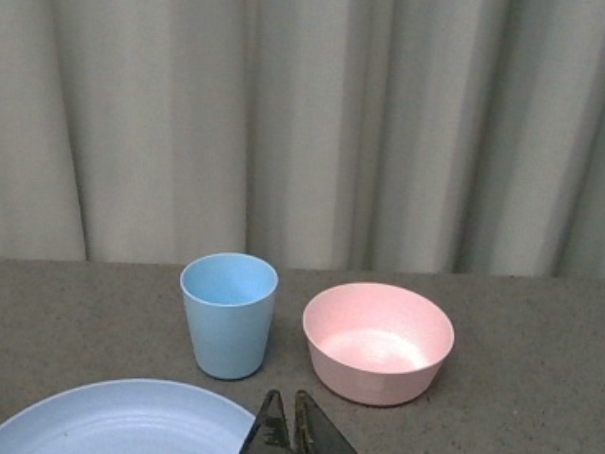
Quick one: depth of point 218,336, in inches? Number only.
19.7
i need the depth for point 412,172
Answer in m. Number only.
0.680
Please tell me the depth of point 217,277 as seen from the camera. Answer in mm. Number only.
542
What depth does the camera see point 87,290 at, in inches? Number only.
24.8
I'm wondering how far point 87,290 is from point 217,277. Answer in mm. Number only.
168
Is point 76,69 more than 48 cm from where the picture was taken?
yes
